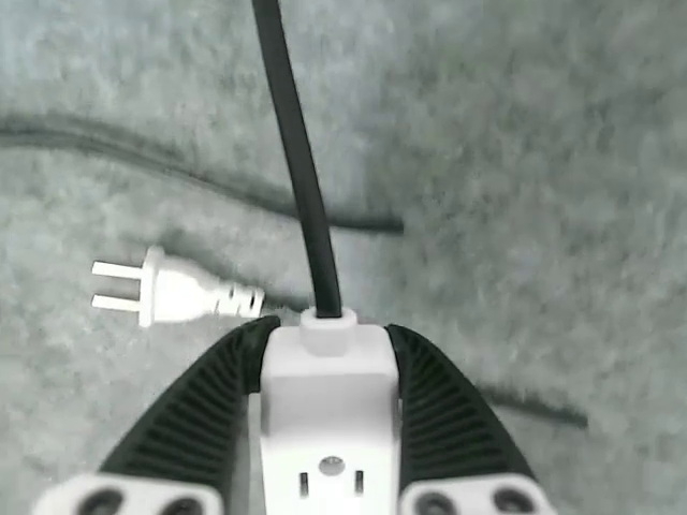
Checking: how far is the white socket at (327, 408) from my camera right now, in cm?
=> 10.4 cm
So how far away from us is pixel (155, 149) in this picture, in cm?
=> 14.7 cm
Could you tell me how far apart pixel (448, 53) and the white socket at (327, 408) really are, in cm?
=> 10.1 cm
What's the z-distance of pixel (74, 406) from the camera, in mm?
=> 183 mm
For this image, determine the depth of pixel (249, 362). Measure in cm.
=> 11.0 cm
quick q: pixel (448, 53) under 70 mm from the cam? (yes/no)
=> no
